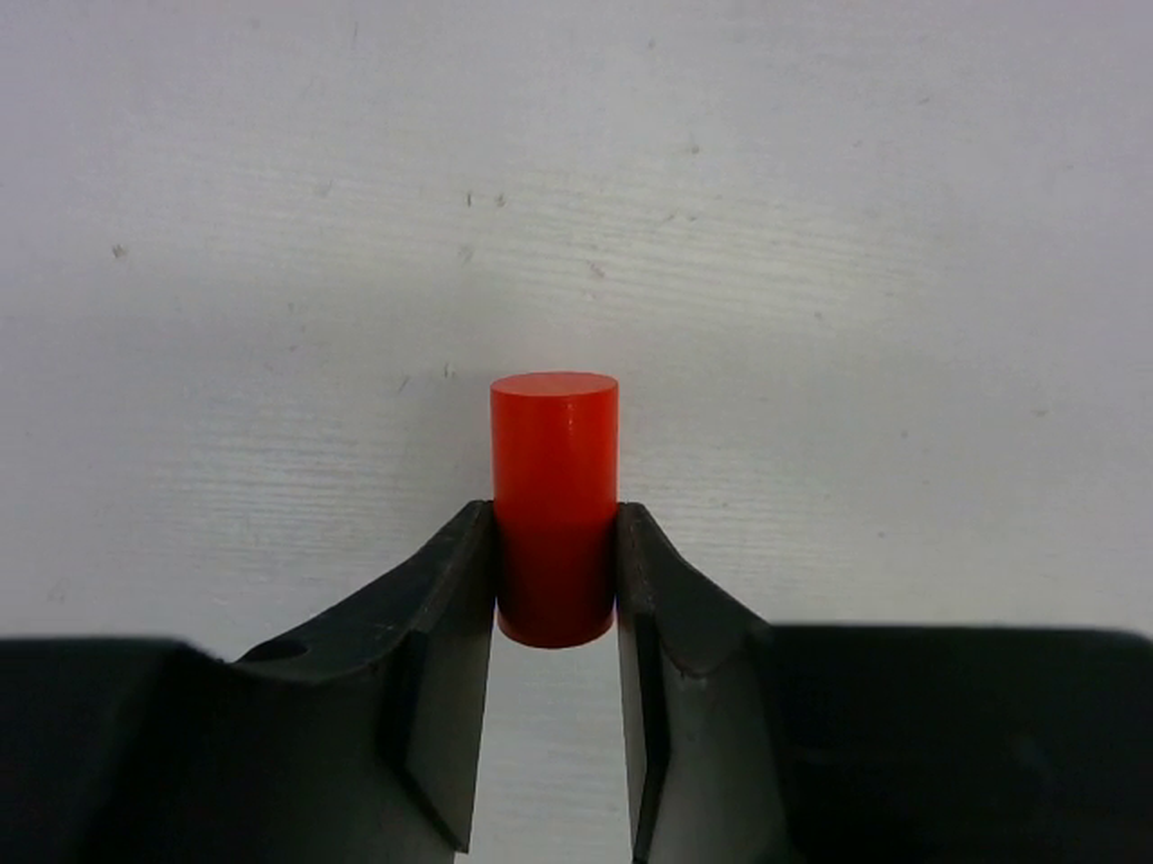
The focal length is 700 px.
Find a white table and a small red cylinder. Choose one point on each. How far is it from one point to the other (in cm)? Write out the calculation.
White table: at (847, 216), depth ≈ 20.5 cm
Small red cylinder: at (555, 431), depth ≈ 12.3 cm
Difference in the image plane ≈ 10.4 cm
Depth difference = 20.5 − 12.3 = 8.2 cm
Distance = √(difference in the image plane² + depth difference²) = √(10.4² + 8.2²) = 13.2 cm
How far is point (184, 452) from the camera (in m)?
0.19
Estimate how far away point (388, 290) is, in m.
0.19
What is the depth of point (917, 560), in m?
0.23
